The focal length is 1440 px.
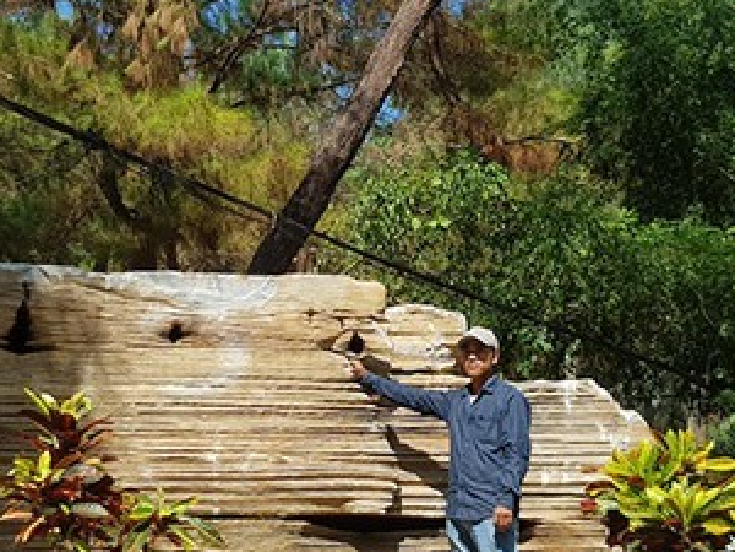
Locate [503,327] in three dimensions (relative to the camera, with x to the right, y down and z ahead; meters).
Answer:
(0.93, 0.35, 9.89)

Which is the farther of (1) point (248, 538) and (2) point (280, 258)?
(2) point (280, 258)

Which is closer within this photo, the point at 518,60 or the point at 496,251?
the point at 496,251

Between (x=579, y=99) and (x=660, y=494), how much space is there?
28.4 ft

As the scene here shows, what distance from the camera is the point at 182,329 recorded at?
5.88 metres

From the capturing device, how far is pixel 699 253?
10.1 meters

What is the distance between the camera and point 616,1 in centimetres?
1394

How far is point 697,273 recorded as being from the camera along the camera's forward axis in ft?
32.4

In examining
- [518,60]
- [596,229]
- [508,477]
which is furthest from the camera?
[518,60]

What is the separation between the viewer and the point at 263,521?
19.3ft

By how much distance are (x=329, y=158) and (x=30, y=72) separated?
4.84 meters

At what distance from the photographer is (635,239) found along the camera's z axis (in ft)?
33.0

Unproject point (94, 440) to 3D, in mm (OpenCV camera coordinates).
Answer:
(-874, 525, 4589)

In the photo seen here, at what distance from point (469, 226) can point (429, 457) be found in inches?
168

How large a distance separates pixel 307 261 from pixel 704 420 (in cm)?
349

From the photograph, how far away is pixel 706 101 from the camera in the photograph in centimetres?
1249

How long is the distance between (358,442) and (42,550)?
1360mm

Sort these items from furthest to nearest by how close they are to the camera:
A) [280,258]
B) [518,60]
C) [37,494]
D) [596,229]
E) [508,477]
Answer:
1. [518,60]
2. [596,229]
3. [280,258]
4. [508,477]
5. [37,494]

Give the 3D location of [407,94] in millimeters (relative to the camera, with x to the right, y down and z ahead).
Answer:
(357, -1599, 12862)

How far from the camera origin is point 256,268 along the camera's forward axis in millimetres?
7205

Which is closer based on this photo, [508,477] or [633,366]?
[508,477]

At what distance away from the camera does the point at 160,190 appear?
11798mm

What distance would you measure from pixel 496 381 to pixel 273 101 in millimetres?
7990
